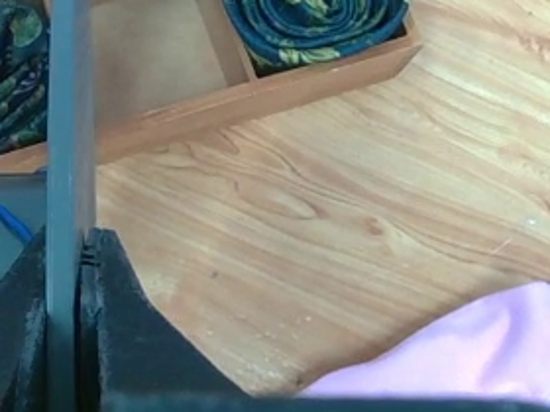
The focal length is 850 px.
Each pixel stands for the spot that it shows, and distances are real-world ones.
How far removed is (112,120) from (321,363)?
0.536ft

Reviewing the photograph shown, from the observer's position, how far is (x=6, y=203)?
0.171 meters

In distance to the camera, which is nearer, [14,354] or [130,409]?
[130,409]

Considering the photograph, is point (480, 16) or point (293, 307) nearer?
point (293, 307)

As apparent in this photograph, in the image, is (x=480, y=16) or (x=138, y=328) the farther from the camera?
(x=480, y=16)

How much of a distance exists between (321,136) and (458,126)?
7.5cm

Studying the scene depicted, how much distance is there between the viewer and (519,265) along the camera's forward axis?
18.49 inches

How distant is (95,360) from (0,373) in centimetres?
1.1

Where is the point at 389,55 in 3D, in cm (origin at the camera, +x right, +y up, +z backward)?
(5.5, 7.5, -43.3)

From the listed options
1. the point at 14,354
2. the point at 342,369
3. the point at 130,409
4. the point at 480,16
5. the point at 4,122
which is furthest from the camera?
the point at 480,16

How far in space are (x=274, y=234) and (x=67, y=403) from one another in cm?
37.6

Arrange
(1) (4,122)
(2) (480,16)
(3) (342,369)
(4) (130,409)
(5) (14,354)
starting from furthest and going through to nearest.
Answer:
(2) (480,16), (3) (342,369), (1) (4,122), (5) (14,354), (4) (130,409)

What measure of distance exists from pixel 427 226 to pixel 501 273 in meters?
0.044

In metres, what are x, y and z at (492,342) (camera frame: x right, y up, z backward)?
(0.099, -0.064, -0.431)

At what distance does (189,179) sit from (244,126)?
0.138 ft

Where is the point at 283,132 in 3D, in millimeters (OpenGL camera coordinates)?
(3, 40, -462)

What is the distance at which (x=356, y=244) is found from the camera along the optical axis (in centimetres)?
45.6

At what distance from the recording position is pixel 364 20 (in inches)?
17.12

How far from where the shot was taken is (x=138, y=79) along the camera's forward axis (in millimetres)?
450

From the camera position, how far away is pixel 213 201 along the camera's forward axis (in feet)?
1.468

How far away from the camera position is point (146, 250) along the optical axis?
0.435m

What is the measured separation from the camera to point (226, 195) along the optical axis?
45.0cm

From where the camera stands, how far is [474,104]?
1.589 ft
